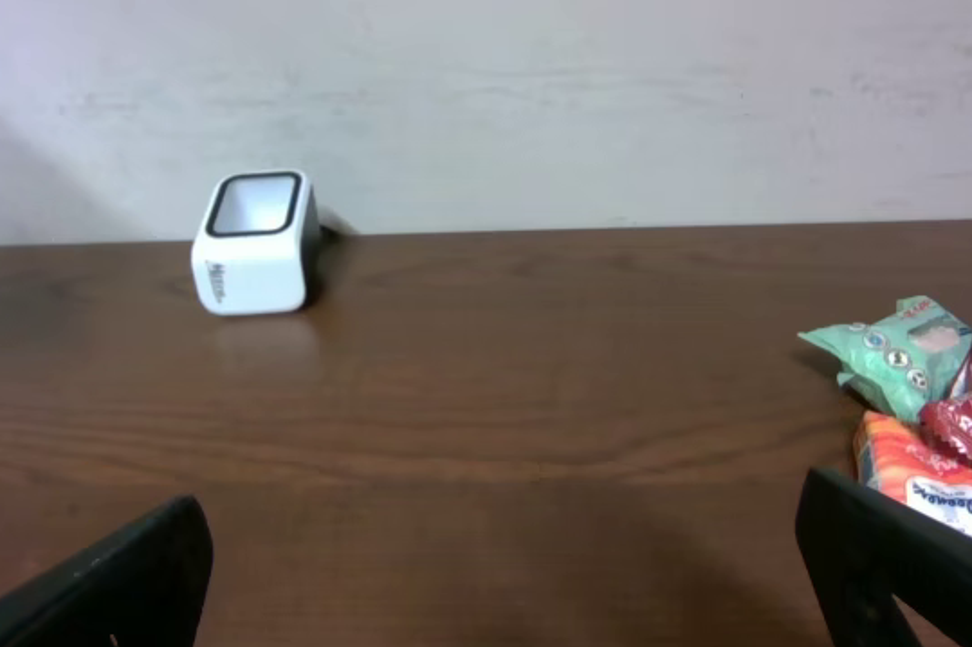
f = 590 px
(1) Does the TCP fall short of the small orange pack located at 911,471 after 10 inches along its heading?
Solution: No.
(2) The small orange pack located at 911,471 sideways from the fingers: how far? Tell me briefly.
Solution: Maybe 7.4 inches to the right.
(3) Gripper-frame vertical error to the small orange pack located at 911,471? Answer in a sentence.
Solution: The gripper should go 3.8 inches down.
